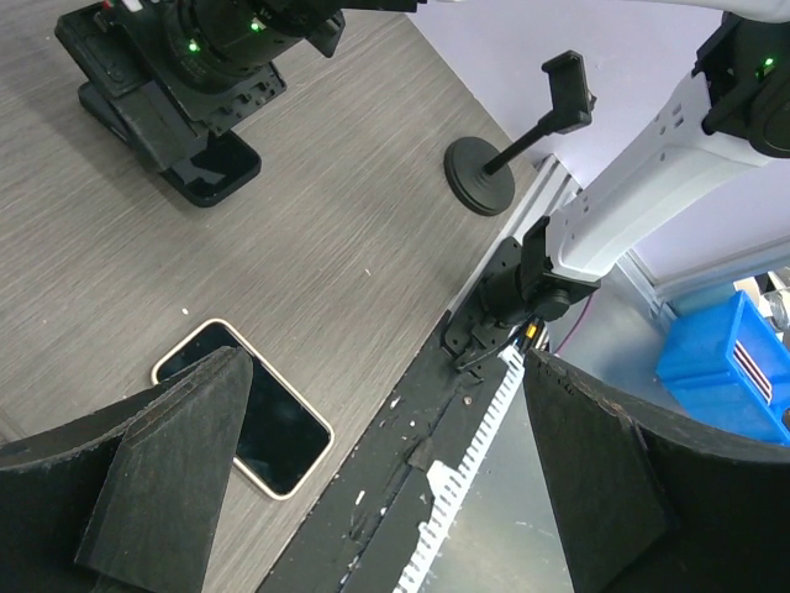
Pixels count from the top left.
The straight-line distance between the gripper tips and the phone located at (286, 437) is 28.6 centimetres.
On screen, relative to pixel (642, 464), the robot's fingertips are higher.
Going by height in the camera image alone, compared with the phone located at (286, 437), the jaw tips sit higher.
